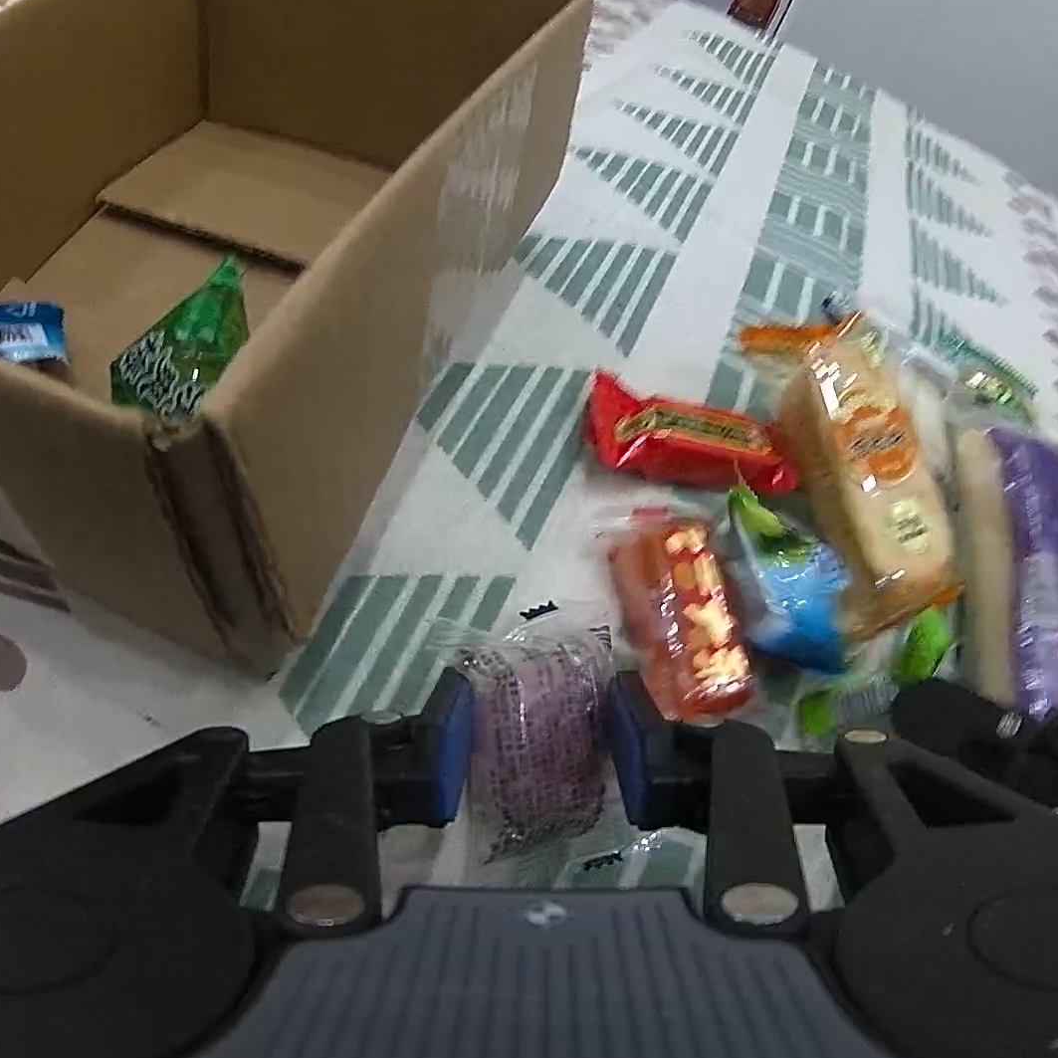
Reading the image from its left edge, does the long purple pack come later than the blue packet seen at (785, 576)?
A. yes
B. no
Answer: A
For the long purple pack to come early in a sideways sweep across the picture, which side should the sweep start on, left or right?
A. left
B. right
Answer: B
If I crop a thin strip at a time from the right side, which of the dark green packet seen at (165, 369) or the red snack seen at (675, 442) stays in the picture longer?
A. the red snack
B. the dark green packet
Answer: B
Moving your eyes upward from the bottom of the picture, which do you hit first: the dark green packet seen at (165, 369) or the long purple pack?
A. the long purple pack
B. the dark green packet
Answer: A
If columns are counted from the image's right edge, is the dark green packet seen at (165, 369)'s column number minus the red snack's negative or positive?
A. negative
B. positive
Answer: B
